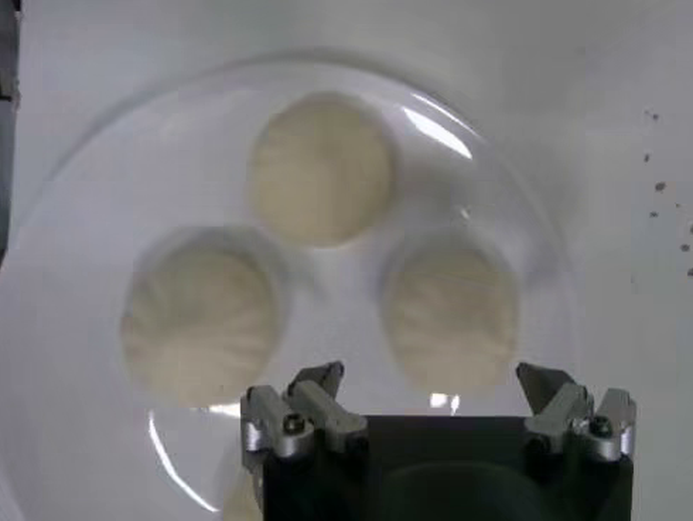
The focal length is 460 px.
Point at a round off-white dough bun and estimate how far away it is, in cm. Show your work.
Position in the image: (321, 183)
Endpoints: (258, 213), (380, 132)
Size in the image = sqrt((380 - 258)^2 + (213 - 132)^2) = 146 px
Physical size: about 8.7 cm
Distance from the camera = focal length * physical size / size in the image = 460 * 8.7 / 146 = 27.4 cm
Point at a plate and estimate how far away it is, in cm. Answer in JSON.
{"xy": [108, 455], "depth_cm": 25.4}
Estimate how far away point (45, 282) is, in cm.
24.2
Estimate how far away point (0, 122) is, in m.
0.707
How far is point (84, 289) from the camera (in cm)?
25.0
